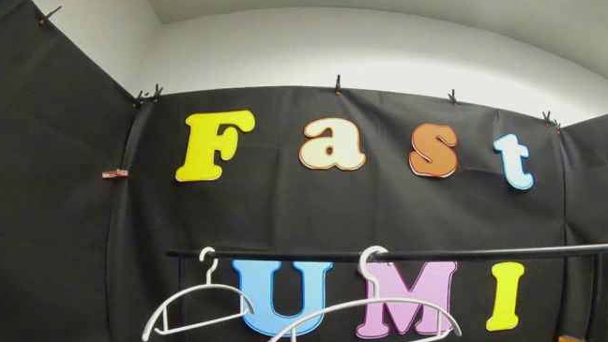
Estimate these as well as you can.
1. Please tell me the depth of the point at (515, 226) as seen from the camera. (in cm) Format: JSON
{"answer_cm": 94.9}
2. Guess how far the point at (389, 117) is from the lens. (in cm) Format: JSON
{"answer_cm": 117.4}
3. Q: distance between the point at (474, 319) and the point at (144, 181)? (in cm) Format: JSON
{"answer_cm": 139.5}
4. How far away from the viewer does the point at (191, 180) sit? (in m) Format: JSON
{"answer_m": 1.080}
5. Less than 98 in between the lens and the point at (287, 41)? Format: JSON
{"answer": true}
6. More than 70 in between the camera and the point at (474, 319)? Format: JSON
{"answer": false}
